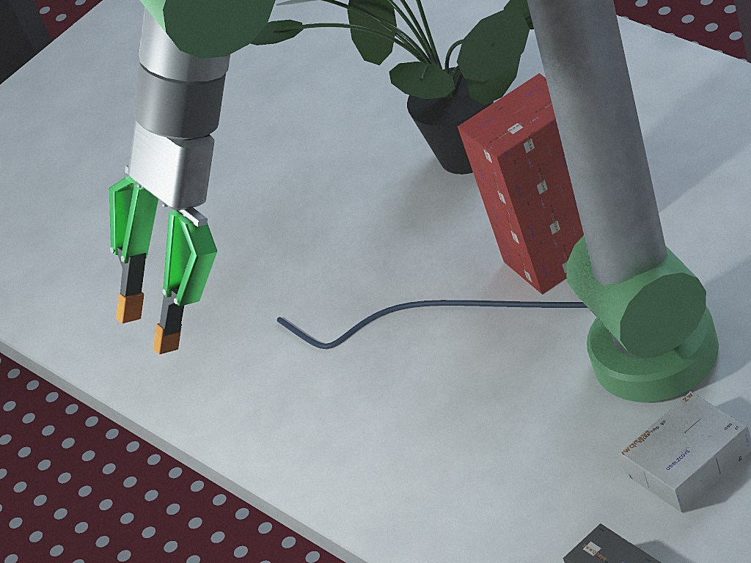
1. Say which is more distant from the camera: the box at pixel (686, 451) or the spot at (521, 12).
The more distant is the spot at (521, 12).
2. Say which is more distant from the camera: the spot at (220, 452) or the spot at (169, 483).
The more distant is the spot at (169, 483).
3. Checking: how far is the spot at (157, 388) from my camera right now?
The depth is 2.36 metres.
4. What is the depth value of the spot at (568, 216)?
It's about 2.27 metres away.
